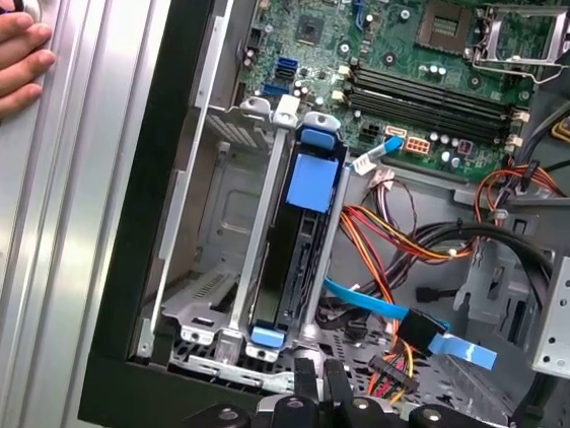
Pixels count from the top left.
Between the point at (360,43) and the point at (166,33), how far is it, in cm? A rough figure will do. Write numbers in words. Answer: Twenty centimetres
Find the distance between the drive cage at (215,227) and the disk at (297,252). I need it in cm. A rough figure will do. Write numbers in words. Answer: Seventeen centimetres
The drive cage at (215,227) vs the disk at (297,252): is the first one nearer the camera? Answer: Nope
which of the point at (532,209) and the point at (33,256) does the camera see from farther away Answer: The point at (33,256)
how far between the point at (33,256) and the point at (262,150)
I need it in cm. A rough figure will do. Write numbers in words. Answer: Twenty-four centimetres
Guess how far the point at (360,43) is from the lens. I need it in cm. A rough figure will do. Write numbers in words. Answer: Thirty-four centimetres
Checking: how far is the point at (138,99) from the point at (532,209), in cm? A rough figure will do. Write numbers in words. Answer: Thirty-four centimetres
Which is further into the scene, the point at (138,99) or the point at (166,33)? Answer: The point at (138,99)
